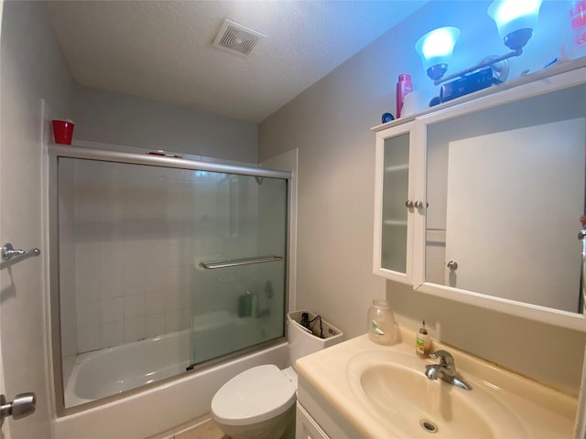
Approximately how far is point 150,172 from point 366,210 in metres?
1.77

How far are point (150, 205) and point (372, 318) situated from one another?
1891mm

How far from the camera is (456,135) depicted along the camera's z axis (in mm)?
830

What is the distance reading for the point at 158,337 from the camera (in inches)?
77.5

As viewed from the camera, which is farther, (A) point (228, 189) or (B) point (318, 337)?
(A) point (228, 189)

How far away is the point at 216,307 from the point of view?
1762mm

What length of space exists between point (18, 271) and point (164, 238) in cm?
113

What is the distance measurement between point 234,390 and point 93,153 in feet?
4.95

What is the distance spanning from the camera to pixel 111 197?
1796 mm

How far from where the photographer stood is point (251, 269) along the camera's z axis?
1.89 metres

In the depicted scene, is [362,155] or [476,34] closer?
[476,34]

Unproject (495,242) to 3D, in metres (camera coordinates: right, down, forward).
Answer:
(0.67, 0.08, 0.75)

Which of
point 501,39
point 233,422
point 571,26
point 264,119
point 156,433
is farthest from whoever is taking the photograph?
point 264,119

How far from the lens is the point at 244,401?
1187mm

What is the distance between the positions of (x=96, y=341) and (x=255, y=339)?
1222 mm

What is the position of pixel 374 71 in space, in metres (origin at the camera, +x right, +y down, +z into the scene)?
(0.44, -0.80, 1.23)

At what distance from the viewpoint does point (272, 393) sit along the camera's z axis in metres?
1.25

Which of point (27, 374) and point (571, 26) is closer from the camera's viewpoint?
point (571, 26)

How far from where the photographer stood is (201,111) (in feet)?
6.88

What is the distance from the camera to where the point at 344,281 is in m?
1.41

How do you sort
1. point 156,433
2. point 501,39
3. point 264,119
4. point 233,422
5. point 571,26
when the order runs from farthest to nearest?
point 264,119
point 156,433
point 233,422
point 501,39
point 571,26

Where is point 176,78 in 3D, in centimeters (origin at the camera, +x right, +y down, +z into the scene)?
(-81, -98, 158)

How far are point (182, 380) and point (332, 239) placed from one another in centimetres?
133
